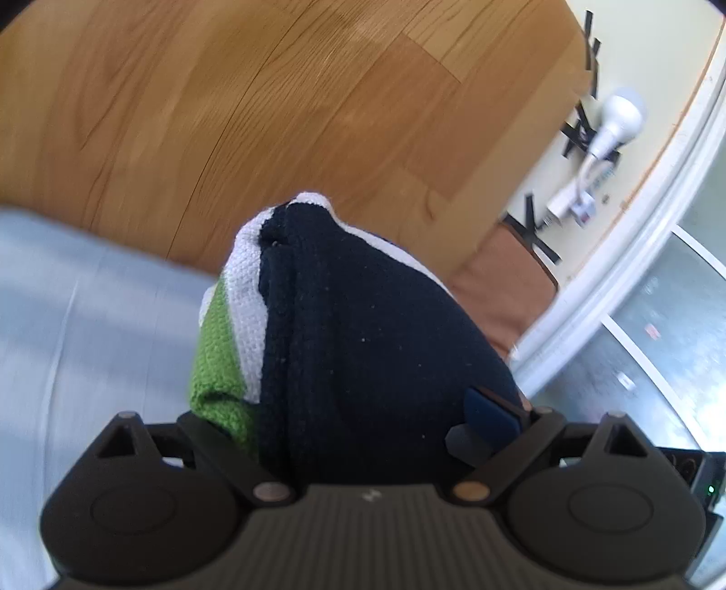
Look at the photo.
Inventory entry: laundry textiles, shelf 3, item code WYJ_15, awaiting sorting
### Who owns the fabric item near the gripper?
The photo can't show who owns it, so I can't tell.

### how far away is the point at <227, 114> from the camera in this shot
Roughly is fine.
24 cm

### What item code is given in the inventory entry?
WYJ_15

### How much distance separates the camera from the surface at <203, 179>? Roughly is fine.
27 cm

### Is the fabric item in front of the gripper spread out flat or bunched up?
It is bunched up rather than spread out flat.

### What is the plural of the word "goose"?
Geese

### Need the farther of the surface at <295, 251> and the surface at <511, 184> from the camera.
the surface at <511, 184>

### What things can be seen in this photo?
Black gripper, bunched fabric, wooden surface, white bulb-shaped object, black tape-like strips, pale blue-grey surface

